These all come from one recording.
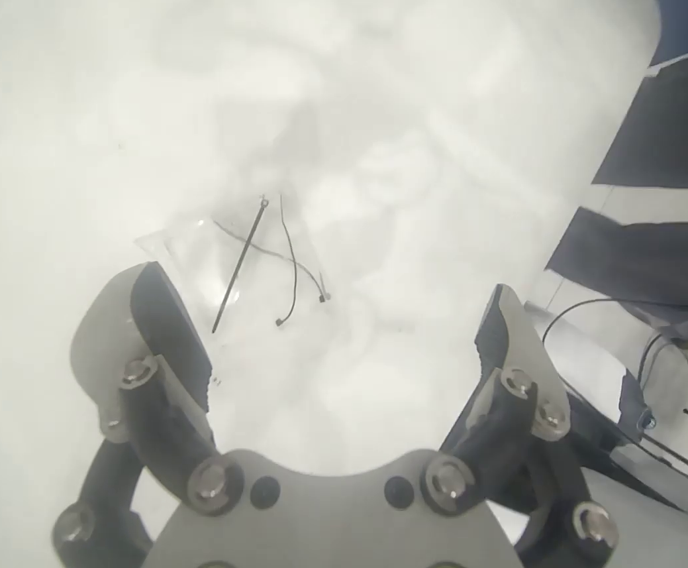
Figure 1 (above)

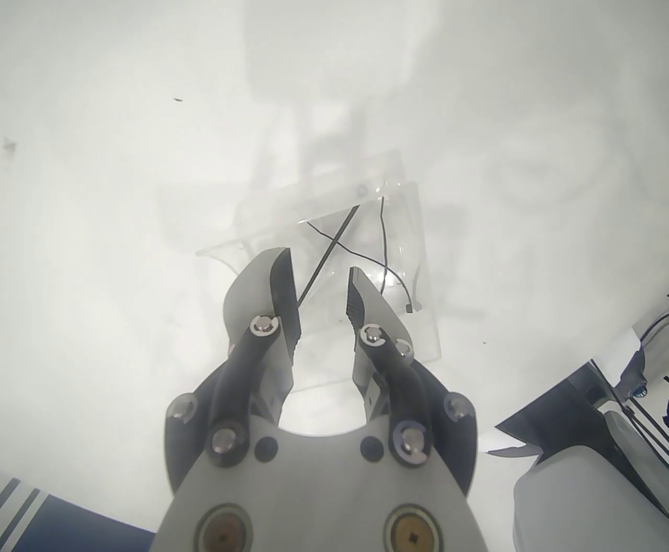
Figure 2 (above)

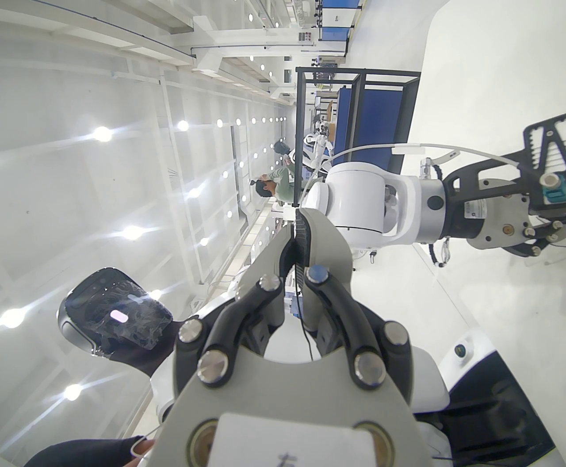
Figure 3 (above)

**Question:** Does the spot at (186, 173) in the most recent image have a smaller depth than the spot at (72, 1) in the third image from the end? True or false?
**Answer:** false

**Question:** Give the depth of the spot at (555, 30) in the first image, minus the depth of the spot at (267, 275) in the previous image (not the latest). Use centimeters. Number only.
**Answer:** 14.2

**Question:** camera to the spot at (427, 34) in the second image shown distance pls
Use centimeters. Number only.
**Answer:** 10.4

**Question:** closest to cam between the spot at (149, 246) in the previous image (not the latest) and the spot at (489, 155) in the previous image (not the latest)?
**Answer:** spot at (489, 155) in the previous image (not the latest)

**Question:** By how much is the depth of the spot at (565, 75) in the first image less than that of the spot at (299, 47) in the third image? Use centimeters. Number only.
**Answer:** 421.6

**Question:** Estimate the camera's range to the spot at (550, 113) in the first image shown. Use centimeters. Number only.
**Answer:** 25.9

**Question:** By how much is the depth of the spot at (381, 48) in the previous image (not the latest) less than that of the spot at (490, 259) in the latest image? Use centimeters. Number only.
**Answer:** 22.9

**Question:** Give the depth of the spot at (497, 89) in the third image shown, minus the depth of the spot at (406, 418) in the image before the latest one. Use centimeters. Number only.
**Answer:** 27.3

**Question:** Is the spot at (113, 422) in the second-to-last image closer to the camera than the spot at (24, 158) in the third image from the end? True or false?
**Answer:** false

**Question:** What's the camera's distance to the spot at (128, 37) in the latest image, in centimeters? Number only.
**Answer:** 277.6

